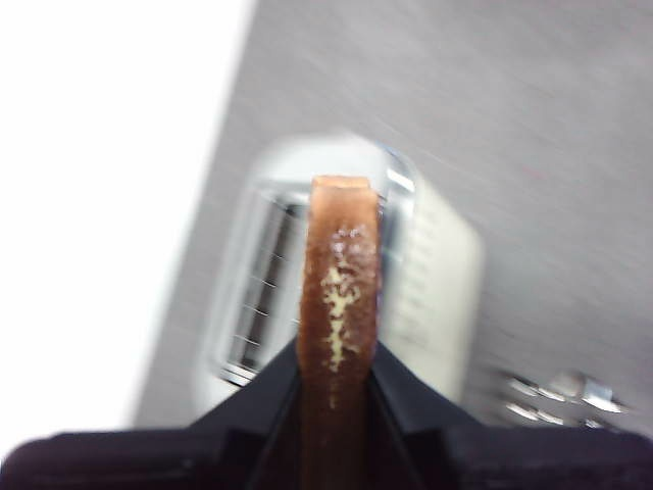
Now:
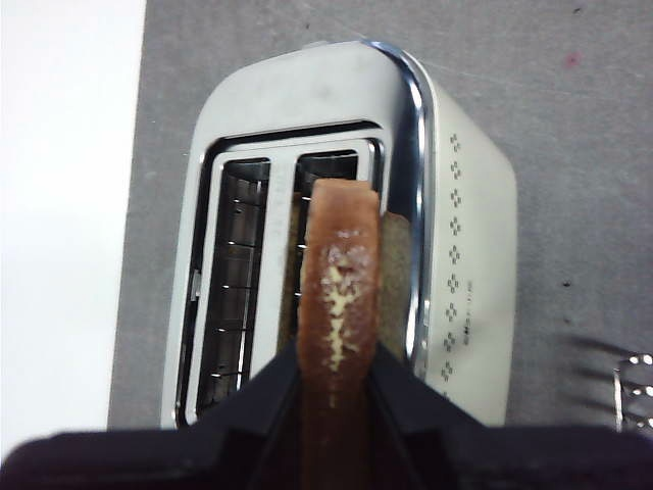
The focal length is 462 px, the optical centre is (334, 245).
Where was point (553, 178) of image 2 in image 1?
[513, 254]
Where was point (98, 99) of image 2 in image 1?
[187, 138]
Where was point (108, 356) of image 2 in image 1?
[149, 341]
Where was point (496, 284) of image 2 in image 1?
[452, 318]
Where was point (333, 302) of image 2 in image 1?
moved
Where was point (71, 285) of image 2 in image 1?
[136, 277]
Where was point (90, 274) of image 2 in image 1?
[151, 271]
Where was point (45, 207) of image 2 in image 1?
[131, 213]
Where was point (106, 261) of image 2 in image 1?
[165, 264]
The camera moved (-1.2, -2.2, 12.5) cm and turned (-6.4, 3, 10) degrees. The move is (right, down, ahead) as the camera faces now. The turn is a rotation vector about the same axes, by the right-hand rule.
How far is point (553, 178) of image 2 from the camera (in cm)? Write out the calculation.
Same point in image 1: (513, 254)
Lens distortion: small
With the camera's turn undone = (513, 254) rotated by (6.4, -3, -10) degrees = (481, 174)
Parallax in x = 481 - 553 = -72 px
Pixels from centre = 481 - 334 = 147 px
Depth = (focal length * move right - pixels from centre * move ahead) / parallax = (462 * (-1.2) - 147 * 12.5) / (-72) = (-554.4 - 1837.5) / (-72) = -2391.9 / (-72) = 33.2 cm
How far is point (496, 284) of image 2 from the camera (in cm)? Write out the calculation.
Same point in image 1: (452, 318)
Lens distortion: small
With the camera's turn undone = (452, 318) rotated by (6.4, -3, -10) degrees = (432, 247)
Parallax in x = 432 - 496 = -64 px
Pixels from centre = 432 - 334 = 98 px
Depth = (focal length * move right - pixels from centre * move ahead) / parallax = (462 * (-1.2) - 98 * 12.5) / (-64) = (-554.4 - 1225) / (-64) = -1779.4 / (-64) = 27.8 cm
